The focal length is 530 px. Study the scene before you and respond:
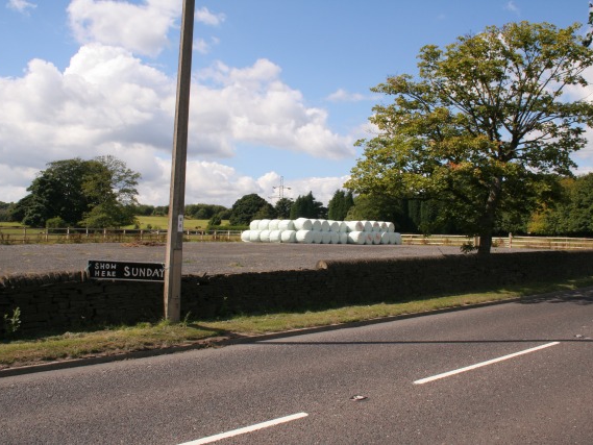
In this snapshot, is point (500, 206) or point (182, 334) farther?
point (500, 206)

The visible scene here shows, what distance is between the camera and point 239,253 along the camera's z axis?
34.8 meters

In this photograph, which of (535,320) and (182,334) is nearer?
(182,334)

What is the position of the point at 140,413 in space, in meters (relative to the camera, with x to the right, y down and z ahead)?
(-1.72, 2.10, 5.82)

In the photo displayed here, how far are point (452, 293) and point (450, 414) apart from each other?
13074mm

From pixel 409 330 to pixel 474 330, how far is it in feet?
4.70

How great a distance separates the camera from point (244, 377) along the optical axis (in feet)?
24.3

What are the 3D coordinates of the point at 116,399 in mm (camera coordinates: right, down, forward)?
(-2151, 2115, 6317)

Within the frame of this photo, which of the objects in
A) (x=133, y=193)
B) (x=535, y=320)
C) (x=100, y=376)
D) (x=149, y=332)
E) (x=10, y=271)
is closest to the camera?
(x=100, y=376)

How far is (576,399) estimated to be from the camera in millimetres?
6382

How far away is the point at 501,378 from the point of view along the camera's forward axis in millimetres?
7362

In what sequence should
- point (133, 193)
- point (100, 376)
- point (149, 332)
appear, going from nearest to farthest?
point (100, 376) < point (149, 332) < point (133, 193)

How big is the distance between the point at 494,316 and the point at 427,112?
29.4ft

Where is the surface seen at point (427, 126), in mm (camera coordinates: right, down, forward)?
(4780, -3488, 19112)

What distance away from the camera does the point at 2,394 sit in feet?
21.4

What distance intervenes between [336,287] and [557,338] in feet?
20.2

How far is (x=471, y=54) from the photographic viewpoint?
19044 mm

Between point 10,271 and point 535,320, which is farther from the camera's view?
point 10,271

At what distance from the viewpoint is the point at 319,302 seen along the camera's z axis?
14.6 m

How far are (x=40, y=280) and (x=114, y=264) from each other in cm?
136

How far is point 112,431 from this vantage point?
523cm

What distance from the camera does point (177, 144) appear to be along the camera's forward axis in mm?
10837

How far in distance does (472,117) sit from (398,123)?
2807 mm
